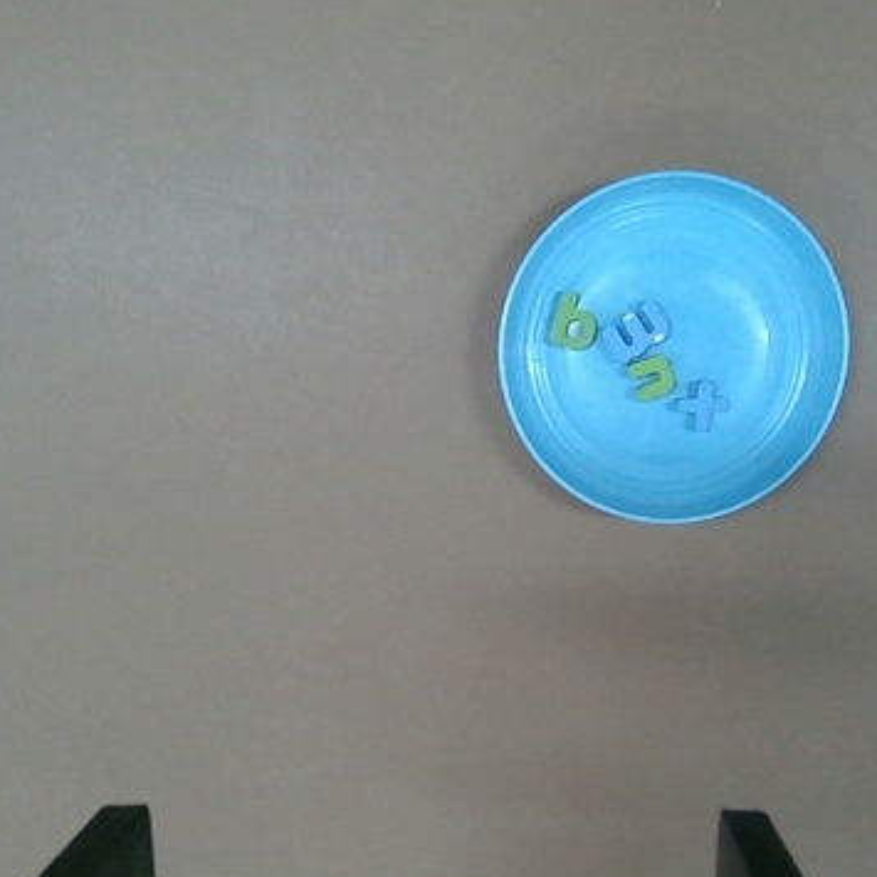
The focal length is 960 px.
**Question:** Am I right that the blue plate is wider than 10 in? (Y/N)
**Answer:** N.

**Question:** How far does the blue plate lie from the point of view of this shot?
**Answer:** 22.2 in.

